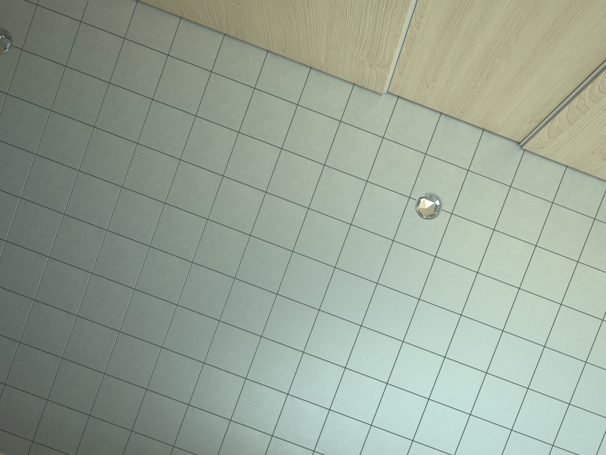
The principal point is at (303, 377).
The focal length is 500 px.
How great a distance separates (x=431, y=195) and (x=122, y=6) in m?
2.53

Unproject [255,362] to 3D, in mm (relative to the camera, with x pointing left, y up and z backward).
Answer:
(343, 110, -3625)

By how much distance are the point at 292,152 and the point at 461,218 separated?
129 centimetres

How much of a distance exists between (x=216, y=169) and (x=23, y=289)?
1626 mm

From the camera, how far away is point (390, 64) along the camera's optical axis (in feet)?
10.4

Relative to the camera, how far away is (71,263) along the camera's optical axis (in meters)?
3.59

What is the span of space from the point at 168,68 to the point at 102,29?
1.73 feet

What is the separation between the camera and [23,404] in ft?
11.9

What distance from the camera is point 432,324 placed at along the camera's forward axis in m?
3.62

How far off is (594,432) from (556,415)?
0.31m

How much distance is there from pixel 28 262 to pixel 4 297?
31cm

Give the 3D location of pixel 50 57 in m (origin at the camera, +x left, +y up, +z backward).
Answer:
(1.77, 2.25, -3.52)

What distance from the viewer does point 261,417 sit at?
12.0ft

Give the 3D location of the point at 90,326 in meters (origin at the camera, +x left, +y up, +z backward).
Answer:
(1.53, 0.37, -3.61)

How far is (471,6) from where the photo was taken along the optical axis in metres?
2.52

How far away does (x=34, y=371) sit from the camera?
143 inches

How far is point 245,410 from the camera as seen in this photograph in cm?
364

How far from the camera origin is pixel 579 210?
358cm
